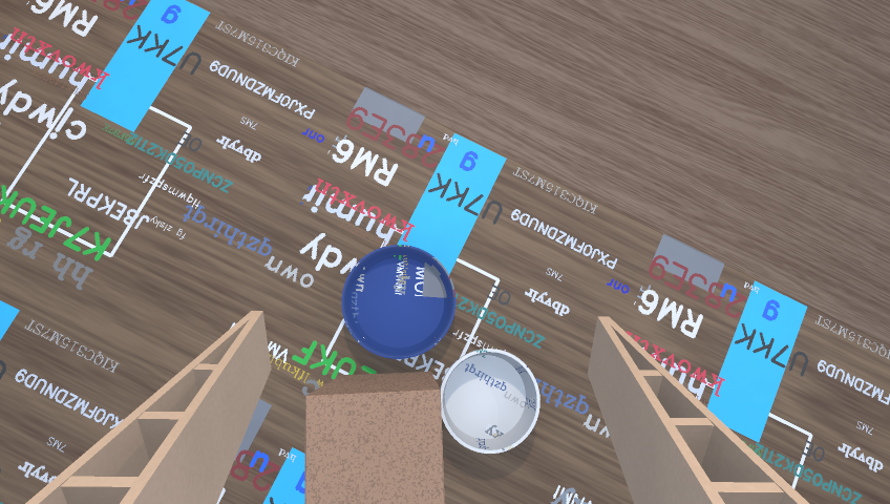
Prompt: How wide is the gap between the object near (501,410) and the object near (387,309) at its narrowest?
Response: 2.1 centimeters

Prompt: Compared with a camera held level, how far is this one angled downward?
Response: 80 deg

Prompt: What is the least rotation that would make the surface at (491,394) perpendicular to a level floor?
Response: 90 deg

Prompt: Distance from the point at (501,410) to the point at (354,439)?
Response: 18.4 centimeters

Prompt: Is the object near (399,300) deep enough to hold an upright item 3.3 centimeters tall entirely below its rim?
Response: no

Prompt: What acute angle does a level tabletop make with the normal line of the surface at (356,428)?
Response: 90 deg

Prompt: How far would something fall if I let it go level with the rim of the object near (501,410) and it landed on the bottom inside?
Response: 2.7 centimeters

